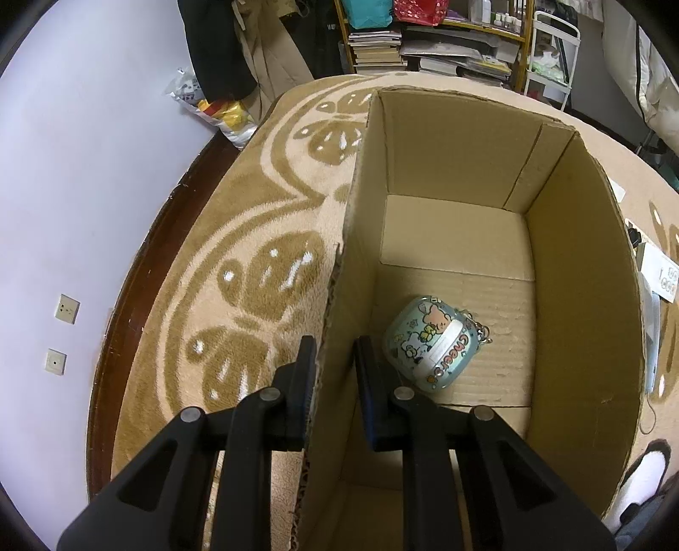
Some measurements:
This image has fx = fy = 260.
Question: How far away from the viewer does pixel (534, 133) sit? Use a full sentence.
Answer: The depth of pixel (534, 133) is 11.4 centimeters.

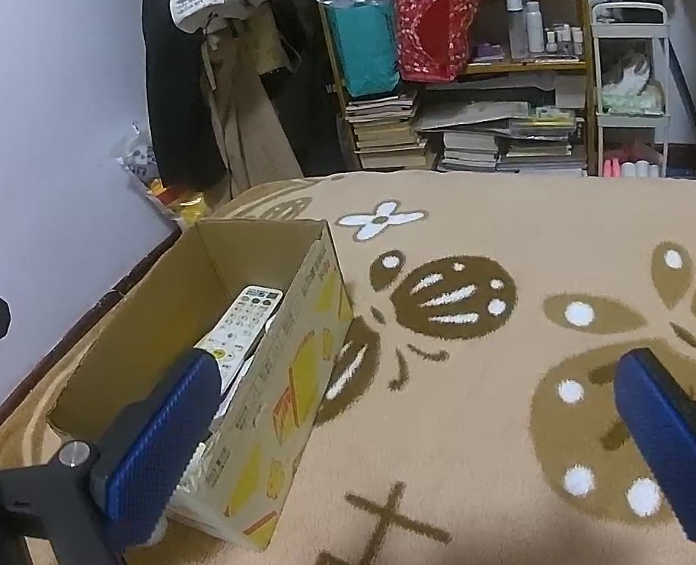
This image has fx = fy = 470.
Question: How far away from the viewer does pixel (500, 84) sit? Use a full sentence.
Answer: The depth of pixel (500, 84) is 109.8 centimeters.

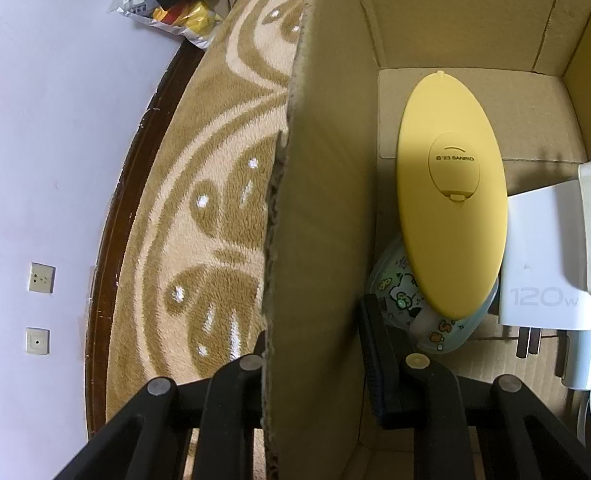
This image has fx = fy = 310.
Question: How far away from the viewer does pixel (444, 123) sit? Use a full sentence.
Answer: The depth of pixel (444, 123) is 13.4 centimeters.

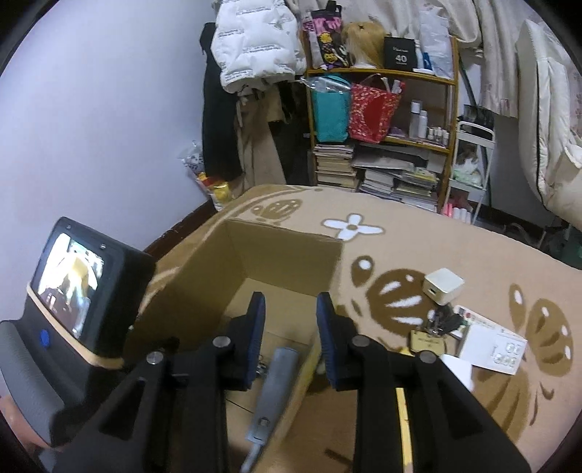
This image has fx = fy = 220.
Question: How far away from the viewer does pixel (339, 193) sit? Use a full sentence.
Answer: The depth of pixel (339, 193) is 52.0 centimeters.

